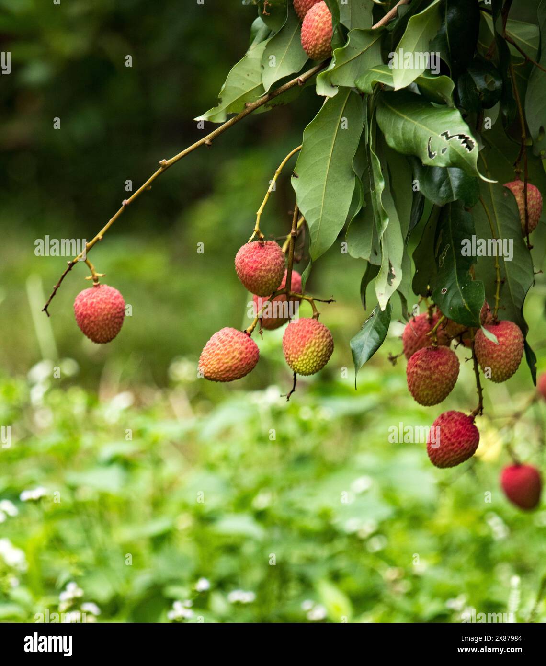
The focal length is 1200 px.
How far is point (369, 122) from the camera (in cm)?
70.2
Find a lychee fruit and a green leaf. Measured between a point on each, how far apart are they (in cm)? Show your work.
Lychee fruit: at (501, 351), depth ≈ 70.8 cm
Green leaf: at (385, 228), depth ≈ 66.5 cm
Gap in the image plane ≈ 10.0 cm
Depth gap = 70.8 − 66.5 = 4.3 cm
Total distance = √(gap in the image plane² + depth gap²) = √(10.0² + 4.3²) = 10.9 cm
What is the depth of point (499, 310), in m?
0.76
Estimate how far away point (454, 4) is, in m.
0.69
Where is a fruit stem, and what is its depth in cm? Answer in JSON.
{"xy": [184, 154], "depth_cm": 65.5}
